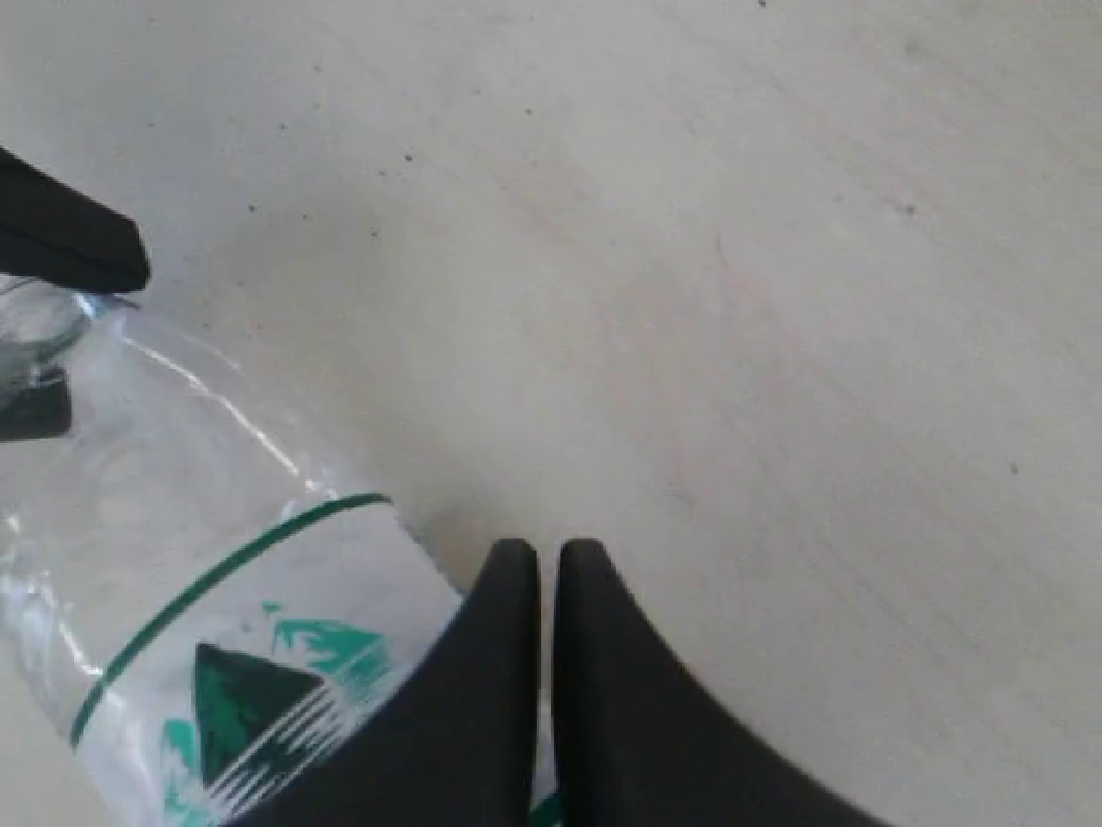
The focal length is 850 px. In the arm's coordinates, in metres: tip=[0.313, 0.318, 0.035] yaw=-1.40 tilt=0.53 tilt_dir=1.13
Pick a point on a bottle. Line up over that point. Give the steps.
Bottle: pixel (238, 615)
Going straight down, the gripper lands at: (623, 547)
Offset right in the picture ~ -0.041 m
Offset up in the picture ~ -0.003 m
Picture right, in the arm's axes = (cos(yaw), sin(yaw)) = (cos(-1.40), sin(-1.40)) = (0.170, -0.985)
Picture up, in the arm's axes = (-sin(yaw), cos(yaw)) = (0.985, 0.170)
Move = offset right * picture right + offset up * picture up = -0.041 * (0.170, -0.985) + (-0.003) * (0.985, 0.170) = (-0.010, 0.040) m
Goal = tip + move = (0.313, 0.318) + (-0.010, 0.040) = (0.303, 0.358) m
Distance to move = sqrt((-0.010)**2 + 0.040**2) = 0.041 m
Lined up before the move (within 0.02 m)? 0.041 >= 0.02, so no
